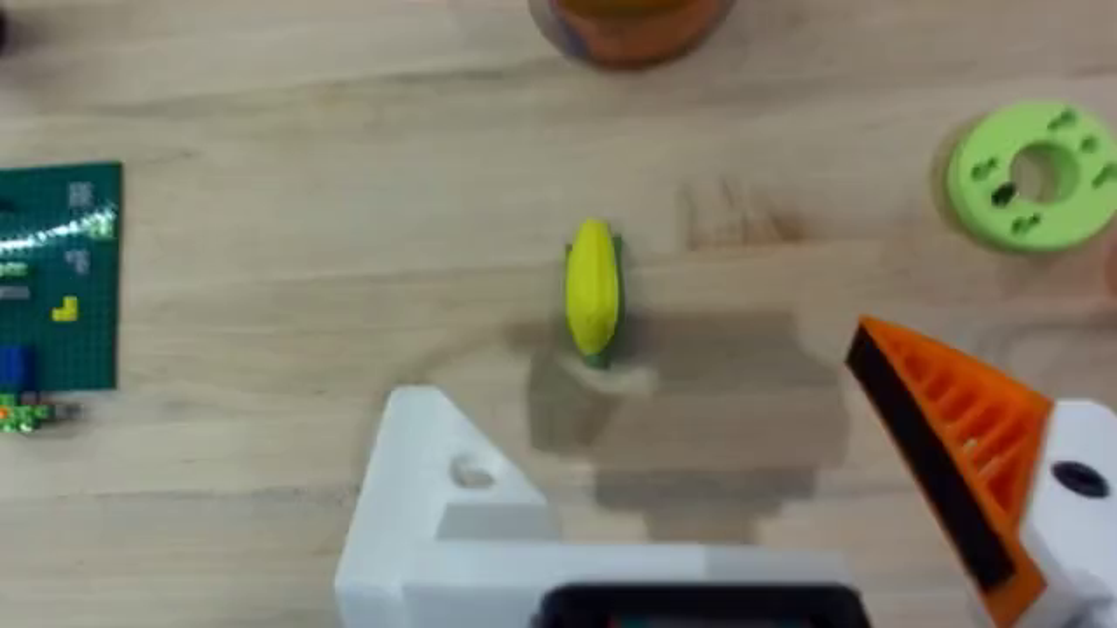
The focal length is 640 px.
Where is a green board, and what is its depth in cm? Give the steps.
Location: (60, 286)
Edge pixels: (61, 166), (61, 391)
Apparent span = 391 - 166 = 225 px
Real span ~ 16.1 cm
Distance from the camera = focal length * real span / apparent span = 640 * 16.1 / 225 = 45.8 cm
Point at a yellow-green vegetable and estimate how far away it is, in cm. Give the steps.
Location: (594, 286)
Edge pixels: (594, 220), (594, 367)
Apparent span = 367 - 220 = 147 px
Real span ~ 9.2 cm
Distance from the camera = focal length * real span / apparent span = 640 * 9.2 / 147 = 40.1 cm
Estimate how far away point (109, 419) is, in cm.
43.6
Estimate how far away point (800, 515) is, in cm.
38.0
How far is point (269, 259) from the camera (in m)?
0.433
